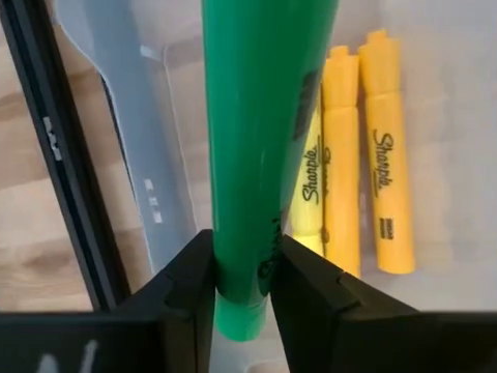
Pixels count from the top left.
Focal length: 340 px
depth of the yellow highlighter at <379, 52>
Roughly 154 millimeters.
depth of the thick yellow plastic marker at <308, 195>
Roughly 175 millimeters.
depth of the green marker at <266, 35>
Roughly 47 millimeters.
